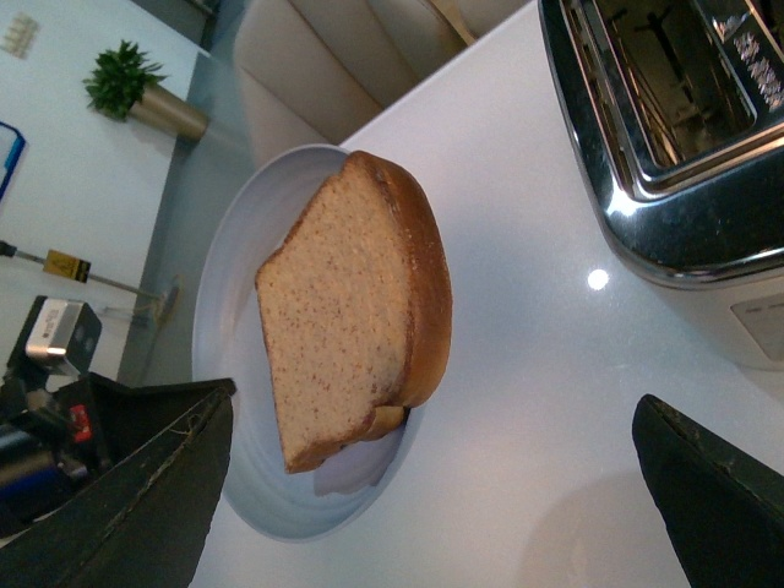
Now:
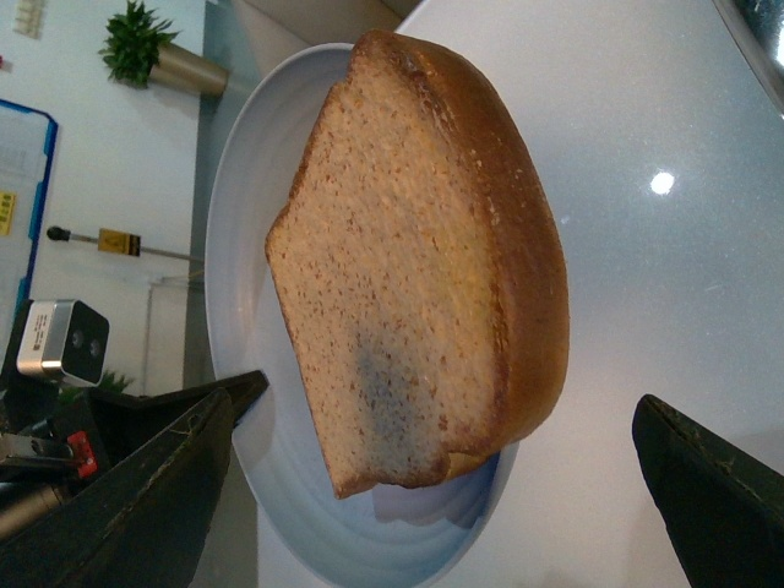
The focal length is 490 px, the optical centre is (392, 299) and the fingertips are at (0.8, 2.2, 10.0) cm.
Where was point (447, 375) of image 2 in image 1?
[379, 357]
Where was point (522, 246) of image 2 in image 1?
[427, 283]
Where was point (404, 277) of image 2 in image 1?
[361, 298]
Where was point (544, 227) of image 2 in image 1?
[441, 275]
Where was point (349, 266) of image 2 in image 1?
[324, 292]
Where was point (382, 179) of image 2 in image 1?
[354, 238]
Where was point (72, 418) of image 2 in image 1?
[75, 393]
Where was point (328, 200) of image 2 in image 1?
[315, 247]
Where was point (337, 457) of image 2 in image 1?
[292, 437]
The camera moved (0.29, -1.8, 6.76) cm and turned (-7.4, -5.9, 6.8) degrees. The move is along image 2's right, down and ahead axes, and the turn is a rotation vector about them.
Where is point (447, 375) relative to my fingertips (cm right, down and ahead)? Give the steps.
Match in image 1: (379, 357)
Lens distortion: small
Without the rotation = (379, 357) rotated by (7.4, 5.9, -6.8) degrees = (433, 292)
Parallax in y = 292 − 375 = -83 px
Pixels from centre = 292 − 299 = -7 px
Depth = (focal length × move down − pixels from centre × move ahead) / parallax = (490 × (-1.8) − (-7) × 6.76) / (-83) = (-882 − (-47.32)) / (-83) = -834.68 / (-83) = 10.1 cm
Right of the camera = (x − centre x) × depth / focal length = (447 − 392) × 10.1 / 490 = 1.1 cm
Down from the camera = (y − centre y) × depth / focal length = (375 − 299) × 10.1 / 490 = 1.6 cm
Offset = (right, down, depth) − fingertips = (1.1, 1.6, 10.1) − (0.8, 2.2, 10.0) = (0.3, -0.6, 0.1) cm
Between the fingers? yes
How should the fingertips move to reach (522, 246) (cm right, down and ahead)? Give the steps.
Match in image 1: (427, 283)
Lens distortion: small
Without the rotation = (427, 283) rotated by (7.4, 5.9, -6.8) degrees = (473, 211)
Parallax in x = 473 − 522 = -49 px
Pixels from centre = 473 − 392 = 81 px
Depth = (focal length × move right − pixels from centre × move ahead) / parallax = (490 × 0.29 − 81 × 6.76) / (-49) = (142.1 − 547.56) / (-49) = -405.46 / (-49) = 8.3 cm
Right of the camera = (x − centre x) × depth / focal length = (522 − 392) × 8.3 / 490 = 2.2 cm
Down from the camera = (y − centre y) × depth / focal length = (246 − 299) × 8.3 / 490 = -0.9 cm
Offset = (right, down, depth) − fingertips = (2.2, -0.9, 8.3) − (0.8, 2.2, 10.0) = (1.4, -3.1, -1.7) cm
Between the fingers? no
